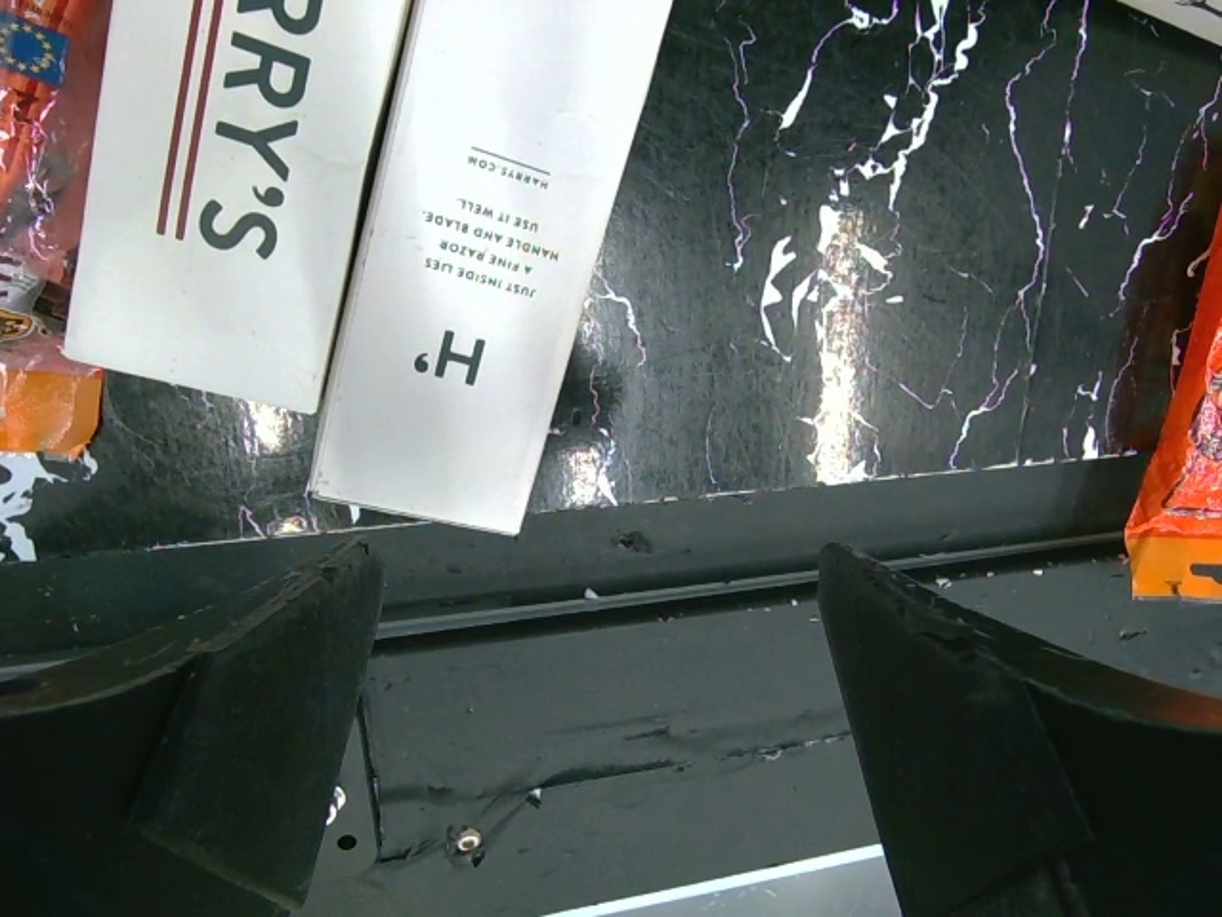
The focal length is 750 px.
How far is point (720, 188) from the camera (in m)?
0.23
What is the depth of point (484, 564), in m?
0.26
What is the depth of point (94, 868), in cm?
6.7
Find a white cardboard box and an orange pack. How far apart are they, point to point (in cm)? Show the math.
White cardboard box: pixel (520, 96), depth: about 17.5 cm
Orange pack: pixel (1173, 533), depth: about 28.7 cm
Difference across the image: about 26.6 cm
Depth difference = 28.7 - 17.5 = 11.2 cm
Distance = sqrt(difference across the image^2 + depth difference^2) = sqrt(26.6^2 + 11.2^2) = 28.9 cm
